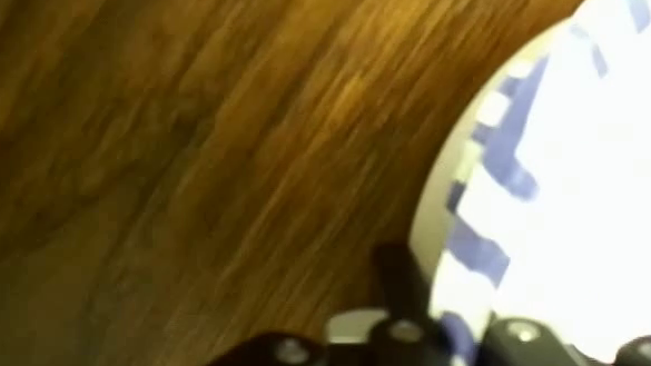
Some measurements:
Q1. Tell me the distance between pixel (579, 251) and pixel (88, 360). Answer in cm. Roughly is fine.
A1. 12 centimeters

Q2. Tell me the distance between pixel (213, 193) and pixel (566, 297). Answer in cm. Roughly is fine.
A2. 10 centimeters

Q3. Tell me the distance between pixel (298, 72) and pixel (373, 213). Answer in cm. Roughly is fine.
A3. 4 centimeters

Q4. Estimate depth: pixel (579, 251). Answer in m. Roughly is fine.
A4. 0.21 meters

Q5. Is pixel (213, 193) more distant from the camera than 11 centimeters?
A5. yes

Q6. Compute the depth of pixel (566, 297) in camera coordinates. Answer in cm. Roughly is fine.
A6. 21 centimeters

